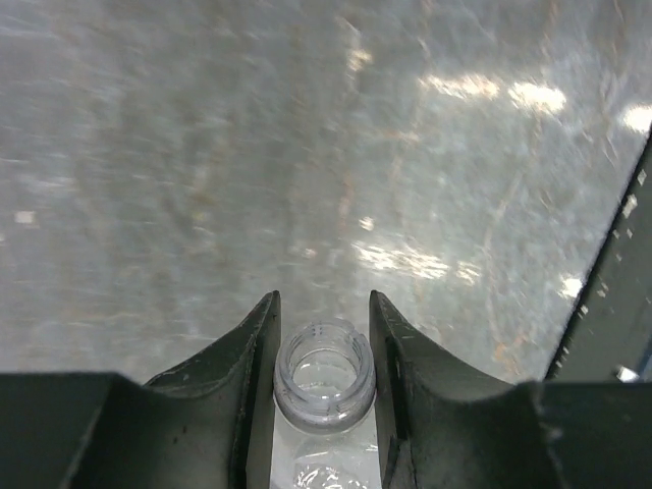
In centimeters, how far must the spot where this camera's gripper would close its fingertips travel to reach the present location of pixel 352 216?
10.0

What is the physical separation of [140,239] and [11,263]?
0.082 m

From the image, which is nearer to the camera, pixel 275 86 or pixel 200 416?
pixel 200 416

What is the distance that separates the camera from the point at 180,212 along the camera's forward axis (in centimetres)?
23.7

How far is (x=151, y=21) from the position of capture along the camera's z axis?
20.5 centimetres

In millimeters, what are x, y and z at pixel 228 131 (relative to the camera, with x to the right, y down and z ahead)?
(-58, -64, 223)

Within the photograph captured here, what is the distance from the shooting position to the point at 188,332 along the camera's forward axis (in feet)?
0.862

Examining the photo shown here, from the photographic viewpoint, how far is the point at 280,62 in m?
0.213

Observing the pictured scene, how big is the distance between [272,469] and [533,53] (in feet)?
1.055

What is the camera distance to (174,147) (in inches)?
8.86

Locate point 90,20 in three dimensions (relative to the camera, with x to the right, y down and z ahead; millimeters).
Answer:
(-124, -116, 204)

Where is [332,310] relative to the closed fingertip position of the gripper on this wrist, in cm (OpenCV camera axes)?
(0.2, 2.3, 11.2)

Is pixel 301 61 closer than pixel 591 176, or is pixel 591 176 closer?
pixel 301 61

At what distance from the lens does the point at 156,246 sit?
0.243m

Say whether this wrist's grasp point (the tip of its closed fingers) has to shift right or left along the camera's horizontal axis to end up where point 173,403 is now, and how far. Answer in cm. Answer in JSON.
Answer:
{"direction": "left", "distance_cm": 1.6}

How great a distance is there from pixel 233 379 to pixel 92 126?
20.7cm

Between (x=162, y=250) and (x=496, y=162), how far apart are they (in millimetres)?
207

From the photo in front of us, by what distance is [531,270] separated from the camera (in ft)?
0.843

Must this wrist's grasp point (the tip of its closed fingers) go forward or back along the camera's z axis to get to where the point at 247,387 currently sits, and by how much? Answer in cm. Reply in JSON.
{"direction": "back", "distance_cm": 6.6}

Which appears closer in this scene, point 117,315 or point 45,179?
point 45,179

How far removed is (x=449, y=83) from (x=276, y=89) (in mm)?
95

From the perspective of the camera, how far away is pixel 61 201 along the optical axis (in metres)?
0.232

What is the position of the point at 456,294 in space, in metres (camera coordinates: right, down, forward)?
(0.082, 0.032, 0.261)

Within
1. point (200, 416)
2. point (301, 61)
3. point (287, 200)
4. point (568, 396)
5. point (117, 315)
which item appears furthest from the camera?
point (117, 315)

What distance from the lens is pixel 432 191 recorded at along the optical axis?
23.8cm

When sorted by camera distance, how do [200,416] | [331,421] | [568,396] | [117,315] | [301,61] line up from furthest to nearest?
[117,315] → [301,61] → [331,421] → [200,416] → [568,396]

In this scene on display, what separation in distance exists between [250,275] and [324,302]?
50mm
